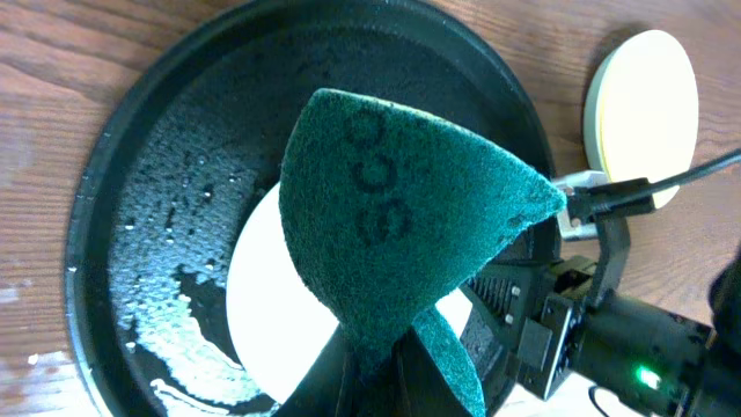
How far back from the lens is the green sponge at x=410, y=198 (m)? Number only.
0.076

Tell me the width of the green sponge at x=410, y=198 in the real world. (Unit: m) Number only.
0.047

